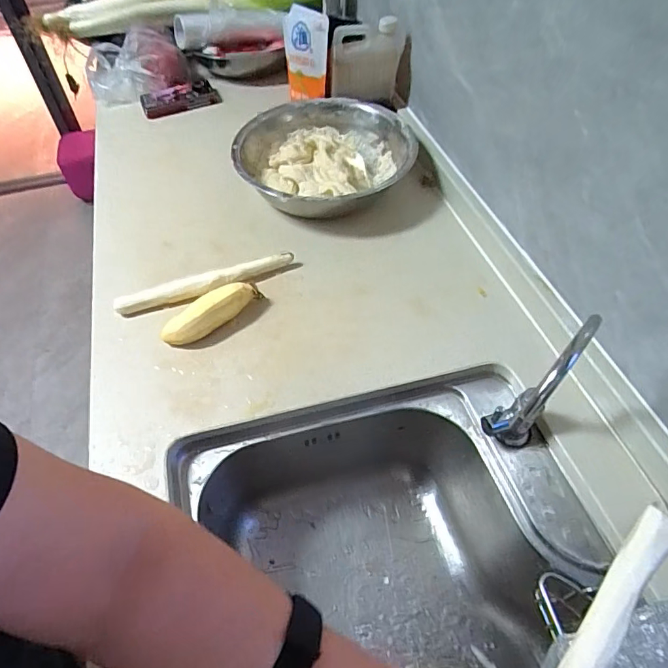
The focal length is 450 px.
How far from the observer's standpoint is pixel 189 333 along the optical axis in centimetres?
58.7

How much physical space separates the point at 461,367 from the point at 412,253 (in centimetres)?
21.3

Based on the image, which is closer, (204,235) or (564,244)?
(564,244)

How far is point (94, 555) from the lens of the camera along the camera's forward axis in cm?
21.0

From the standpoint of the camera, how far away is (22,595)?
18.6 cm

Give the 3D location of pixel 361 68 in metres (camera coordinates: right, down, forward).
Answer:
(0.045, -0.475, 0.854)

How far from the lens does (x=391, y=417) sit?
1.960ft

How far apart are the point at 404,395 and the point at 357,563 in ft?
0.883

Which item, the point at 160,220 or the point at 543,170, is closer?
the point at 543,170

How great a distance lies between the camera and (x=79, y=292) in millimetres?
1674

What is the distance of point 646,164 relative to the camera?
0.463 meters

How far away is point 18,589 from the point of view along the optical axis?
7.25 inches

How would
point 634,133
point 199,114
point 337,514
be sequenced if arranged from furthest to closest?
point 199,114
point 337,514
point 634,133

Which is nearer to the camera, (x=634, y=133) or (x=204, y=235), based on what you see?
(x=634, y=133)

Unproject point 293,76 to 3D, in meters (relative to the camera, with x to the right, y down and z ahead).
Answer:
(-0.081, -0.478, 0.869)

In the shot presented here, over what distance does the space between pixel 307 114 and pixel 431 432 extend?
2.024 ft

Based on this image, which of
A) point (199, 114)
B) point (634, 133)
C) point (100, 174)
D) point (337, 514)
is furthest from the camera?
point (199, 114)

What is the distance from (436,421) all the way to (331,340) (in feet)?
0.565

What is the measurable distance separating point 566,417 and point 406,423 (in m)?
0.182

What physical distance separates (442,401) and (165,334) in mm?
373

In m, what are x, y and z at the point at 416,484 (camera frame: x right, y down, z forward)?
(0.124, 0.234, 0.705)

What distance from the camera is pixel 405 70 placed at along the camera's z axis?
2.934 feet

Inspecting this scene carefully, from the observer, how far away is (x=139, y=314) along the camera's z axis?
630mm
